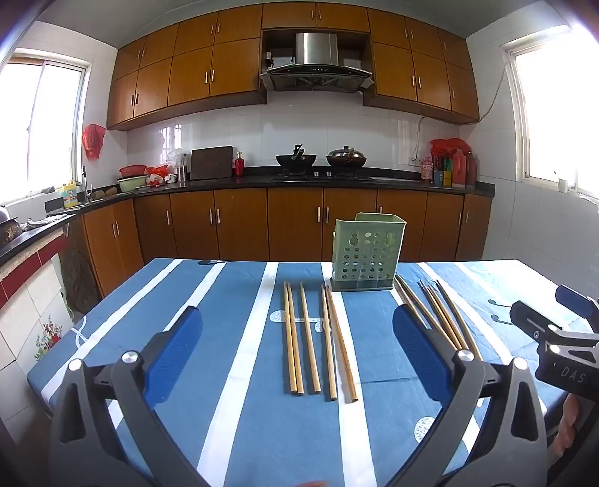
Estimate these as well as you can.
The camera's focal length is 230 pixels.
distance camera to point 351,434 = 166 mm
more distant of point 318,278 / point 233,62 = point 233,62
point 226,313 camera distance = 364 mm
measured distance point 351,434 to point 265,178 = 1671 mm
